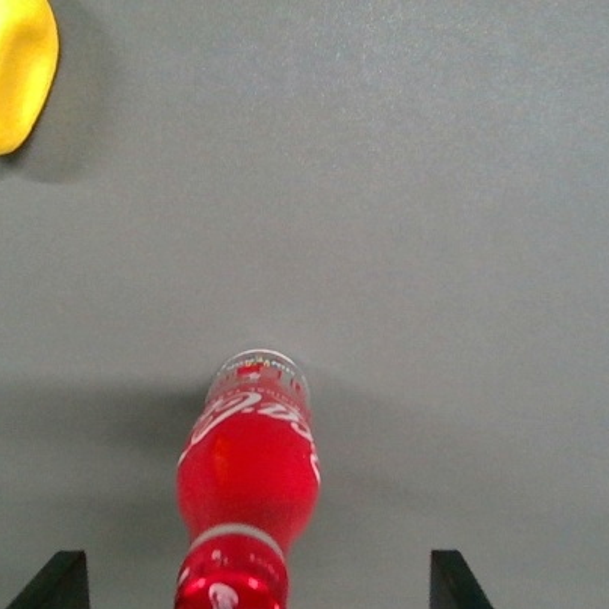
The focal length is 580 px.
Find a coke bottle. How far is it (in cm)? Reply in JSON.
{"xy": [244, 496], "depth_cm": 16.7}
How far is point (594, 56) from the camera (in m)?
0.28
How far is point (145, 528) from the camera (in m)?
0.33
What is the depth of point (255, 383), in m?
0.24
